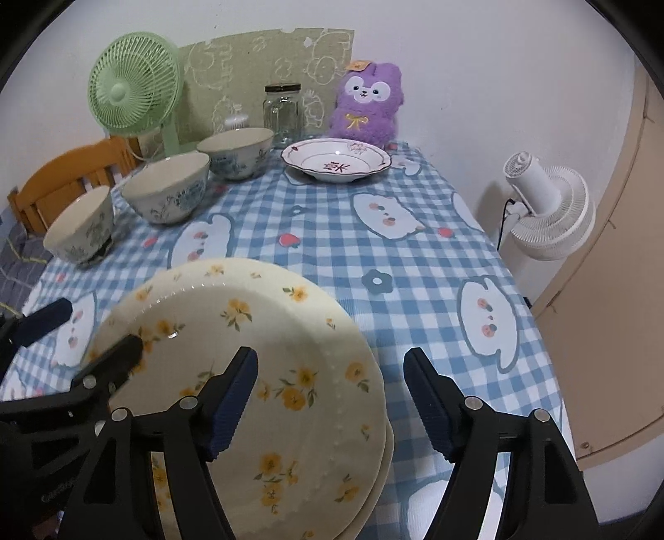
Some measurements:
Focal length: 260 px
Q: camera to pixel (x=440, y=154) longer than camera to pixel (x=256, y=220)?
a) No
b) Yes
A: b
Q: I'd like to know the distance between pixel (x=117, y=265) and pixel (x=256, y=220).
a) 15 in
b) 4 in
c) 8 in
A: c
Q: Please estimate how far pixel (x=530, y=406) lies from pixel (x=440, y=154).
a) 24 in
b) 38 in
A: a
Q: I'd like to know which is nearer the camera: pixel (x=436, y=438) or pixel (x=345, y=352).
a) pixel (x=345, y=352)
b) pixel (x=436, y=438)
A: b
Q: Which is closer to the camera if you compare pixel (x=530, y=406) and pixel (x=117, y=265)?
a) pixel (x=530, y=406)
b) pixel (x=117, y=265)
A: a
